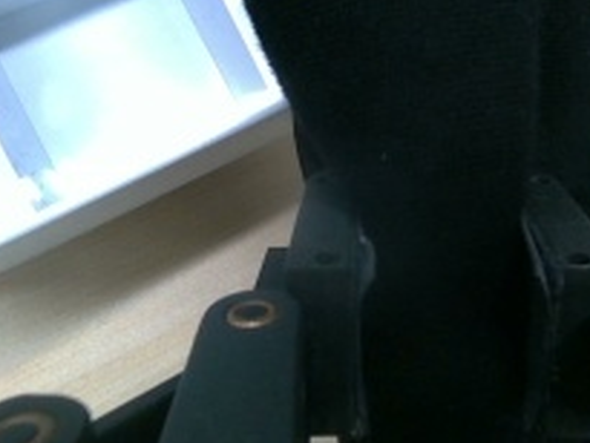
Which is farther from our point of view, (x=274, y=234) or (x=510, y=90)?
(x=274, y=234)

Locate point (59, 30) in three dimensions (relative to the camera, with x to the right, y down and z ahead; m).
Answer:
(-0.074, -0.061, 0.202)

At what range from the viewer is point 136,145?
20.3 cm

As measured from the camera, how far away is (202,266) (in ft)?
0.68

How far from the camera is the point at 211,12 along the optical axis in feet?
0.58

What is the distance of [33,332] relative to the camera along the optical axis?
0.20m

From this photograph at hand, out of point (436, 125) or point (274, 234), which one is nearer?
point (436, 125)

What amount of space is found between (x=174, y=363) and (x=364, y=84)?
0.496ft

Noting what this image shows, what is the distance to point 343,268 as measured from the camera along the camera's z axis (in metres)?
0.07

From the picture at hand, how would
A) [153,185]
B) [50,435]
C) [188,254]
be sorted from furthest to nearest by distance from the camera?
[188,254] > [153,185] > [50,435]

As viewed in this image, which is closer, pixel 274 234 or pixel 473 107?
pixel 473 107

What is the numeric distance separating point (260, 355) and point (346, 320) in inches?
0.58

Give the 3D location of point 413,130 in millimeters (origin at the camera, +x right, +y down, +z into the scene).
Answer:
(14, -11, 74)

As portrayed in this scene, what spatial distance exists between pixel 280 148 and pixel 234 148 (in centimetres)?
5.0

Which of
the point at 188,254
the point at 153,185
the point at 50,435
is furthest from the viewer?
the point at 188,254

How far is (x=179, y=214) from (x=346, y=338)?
139 mm

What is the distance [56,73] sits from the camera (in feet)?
0.66

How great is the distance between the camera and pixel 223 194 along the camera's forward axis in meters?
0.21

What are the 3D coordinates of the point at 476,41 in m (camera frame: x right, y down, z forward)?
(0.021, -0.020, 0.068)

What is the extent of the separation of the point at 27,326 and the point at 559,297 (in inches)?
6.67

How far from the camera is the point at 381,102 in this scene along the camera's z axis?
0.07 metres

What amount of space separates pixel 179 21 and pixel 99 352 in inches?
4.25

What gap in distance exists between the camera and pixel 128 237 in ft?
0.67
